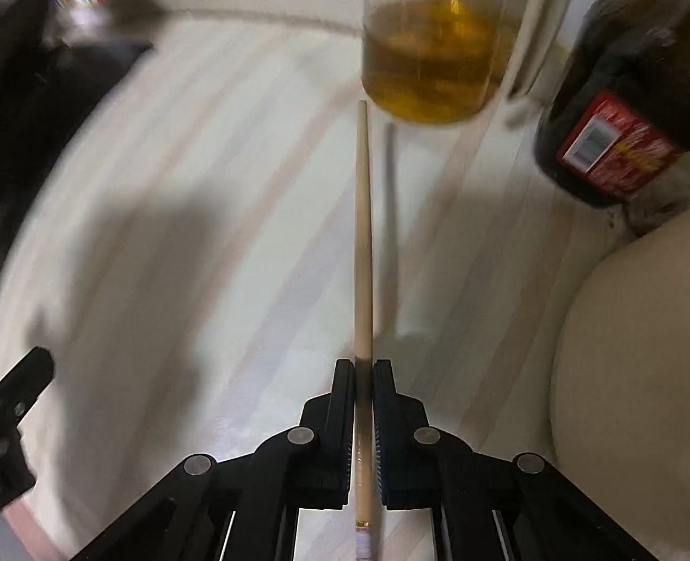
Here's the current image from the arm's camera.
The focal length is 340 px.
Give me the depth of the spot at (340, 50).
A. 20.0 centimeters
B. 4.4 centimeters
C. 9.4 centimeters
A

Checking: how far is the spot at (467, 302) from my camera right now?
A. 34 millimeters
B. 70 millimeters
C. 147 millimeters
C

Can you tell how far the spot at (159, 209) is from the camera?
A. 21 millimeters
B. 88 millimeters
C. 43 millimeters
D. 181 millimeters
D

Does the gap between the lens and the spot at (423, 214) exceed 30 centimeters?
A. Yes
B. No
B

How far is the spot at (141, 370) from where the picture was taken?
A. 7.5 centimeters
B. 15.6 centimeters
B

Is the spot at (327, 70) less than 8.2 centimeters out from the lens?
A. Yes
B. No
B

